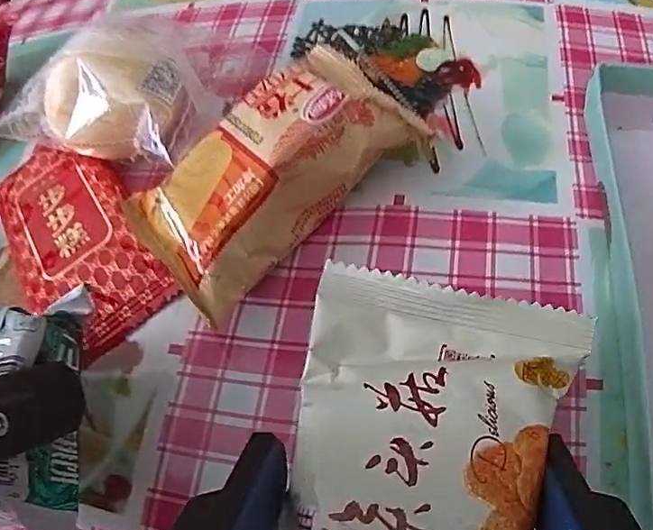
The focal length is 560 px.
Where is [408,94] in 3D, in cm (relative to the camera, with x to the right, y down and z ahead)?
(3.2, -7.1, 22.1)

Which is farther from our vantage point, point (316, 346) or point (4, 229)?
point (4, 229)

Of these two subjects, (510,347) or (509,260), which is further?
(509,260)

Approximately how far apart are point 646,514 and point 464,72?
7.25 inches

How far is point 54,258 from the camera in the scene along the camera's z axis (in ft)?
0.635

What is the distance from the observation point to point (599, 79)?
0.557ft

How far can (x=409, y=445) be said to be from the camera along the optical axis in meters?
0.106

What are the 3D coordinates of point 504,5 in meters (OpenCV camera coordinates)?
(0.080, -0.125, 0.234)

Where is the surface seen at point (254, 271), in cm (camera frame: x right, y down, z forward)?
(-2.2, 0.2, 17.1)

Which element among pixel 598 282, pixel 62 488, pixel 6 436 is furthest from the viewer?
pixel 598 282

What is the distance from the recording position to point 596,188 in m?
0.184

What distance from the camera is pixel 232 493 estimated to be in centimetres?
9.3

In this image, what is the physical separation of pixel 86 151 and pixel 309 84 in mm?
98

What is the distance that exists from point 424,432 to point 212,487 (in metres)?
0.073

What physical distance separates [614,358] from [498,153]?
89 mm

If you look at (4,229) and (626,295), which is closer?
(626,295)

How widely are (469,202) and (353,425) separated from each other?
0.104 m

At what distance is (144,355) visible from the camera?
0.175 metres

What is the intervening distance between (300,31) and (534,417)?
0.688ft

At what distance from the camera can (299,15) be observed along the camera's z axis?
0.831 feet

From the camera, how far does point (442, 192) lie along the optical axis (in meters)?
0.193

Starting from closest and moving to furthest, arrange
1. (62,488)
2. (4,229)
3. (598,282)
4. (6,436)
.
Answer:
(6,436)
(62,488)
(598,282)
(4,229)

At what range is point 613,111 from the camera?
189 millimetres
